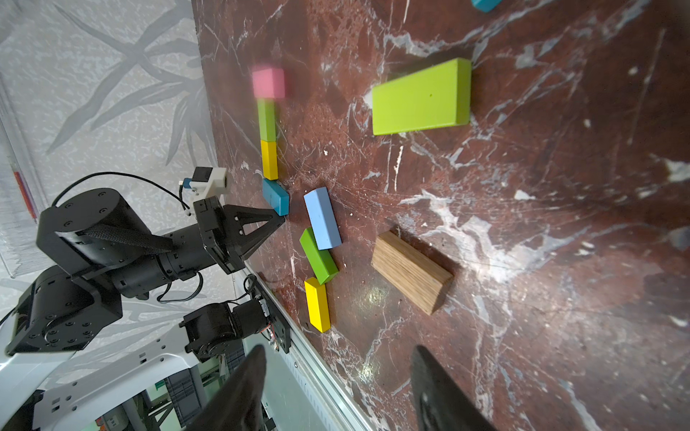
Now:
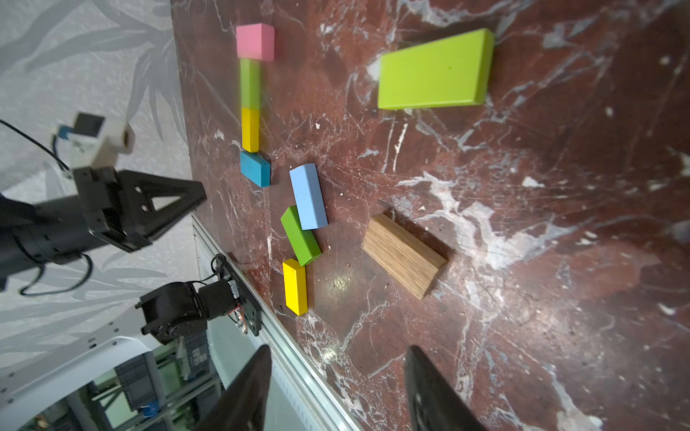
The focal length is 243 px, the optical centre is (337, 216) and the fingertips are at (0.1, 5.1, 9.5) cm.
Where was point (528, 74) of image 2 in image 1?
[506, 94]
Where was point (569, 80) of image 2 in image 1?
[544, 96]
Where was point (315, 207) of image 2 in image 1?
[328, 228]
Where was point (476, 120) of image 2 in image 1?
[464, 139]
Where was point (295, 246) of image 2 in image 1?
[314, 265]
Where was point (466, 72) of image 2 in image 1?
[445, 98]
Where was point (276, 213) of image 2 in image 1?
[296, 234]
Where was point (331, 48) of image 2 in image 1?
[331, 83]
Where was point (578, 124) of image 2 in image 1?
[559, 136]
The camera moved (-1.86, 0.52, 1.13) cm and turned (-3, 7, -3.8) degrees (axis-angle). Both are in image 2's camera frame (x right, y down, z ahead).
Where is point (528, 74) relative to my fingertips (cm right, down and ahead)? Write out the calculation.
Match in image 1: (506, 94)
Lens distortion: small
Without the rotation = (506, 94) rotated by (3, -7, 3.8) degrees = (476, 98)
Shift in x = 476 - 528 = -52 px
Pixels from centre = 476 - 337 = 139 px
Depth = (focal length · move right - pixels from centre · move ahead) / shift = (243 · (-1.86) - 139 · 1.13) / (-52) = (-451.98 - 157.07) / (-52) = -609.05 / (-52) = 11.7 cm
Right of the camera ≈ 9.3 cm
Down from the camera ≈ -6.4 cm
From the fingertips = (right, down, depth) - fingertips = (9.3, -6.4, 11.7) - (0.1, 5.1, 9.5) = (9.2, -11.5, 2.2) cm
Is that point where the fingertips would close? no
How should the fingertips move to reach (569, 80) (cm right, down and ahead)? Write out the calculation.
Match in image 1: (544, 96)
Lens distortion: small
Without the rotation = (544, 96) rotated by (3, -7, 3.8) degrees = (509, 104)
Shift in x = 509 - 569 = -60 px
Pixels from centre = 509 - 337 = 172 px
Depth = (focal length · move right - pixels from centre · move ahead) / shift = (243 · (-1.86) - 172 · 1.13) / (-60) = (-451.98 - 194.36) / (-60) = -646.34 / (-60) = 10.8 cm
Right of the camera ≈ 10.4 cm
Down from the camera ≈ -5.7 cm
From the fingertips = (right, down, depth) - fingertips = (10.4, -5.7, 10.8) - (0.1, 5.1, 9.5) = (10.3, -10.8, 1.3) cm
Is that point where the fingertips would close? no
